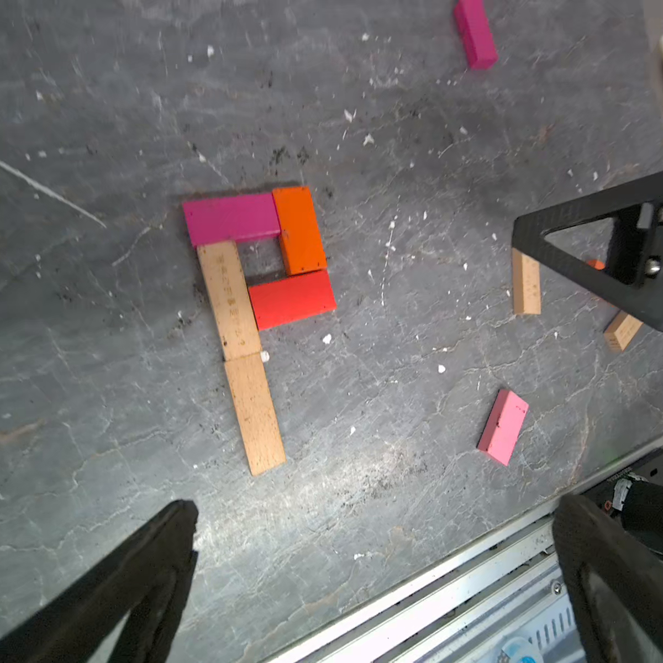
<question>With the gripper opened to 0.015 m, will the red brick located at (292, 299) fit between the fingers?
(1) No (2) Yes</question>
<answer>1</answer>
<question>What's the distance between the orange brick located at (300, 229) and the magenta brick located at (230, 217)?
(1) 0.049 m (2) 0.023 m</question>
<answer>1</answer>
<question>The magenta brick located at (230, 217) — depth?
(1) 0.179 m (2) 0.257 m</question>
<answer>2</answer>
